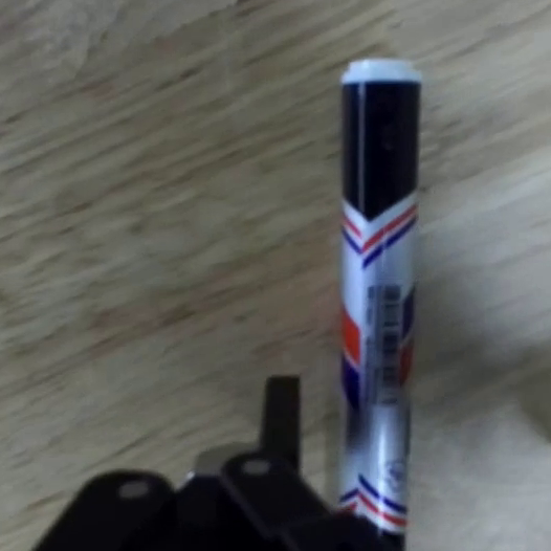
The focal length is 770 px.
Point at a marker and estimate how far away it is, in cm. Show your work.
Pixel: (380, 81)
Endpoints: (344, 304), (413, 305)
Span in pixels = √((413 − 344)² + (305 − 304)²) = 69 px
True span ≈ 1.4 cm
Distance from the camera = focal length × true span / span in pixels = 770 × 1.4 / 69 = 15.6 cm
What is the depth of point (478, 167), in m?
0.16
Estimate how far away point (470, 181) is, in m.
0.17
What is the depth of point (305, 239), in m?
0.17
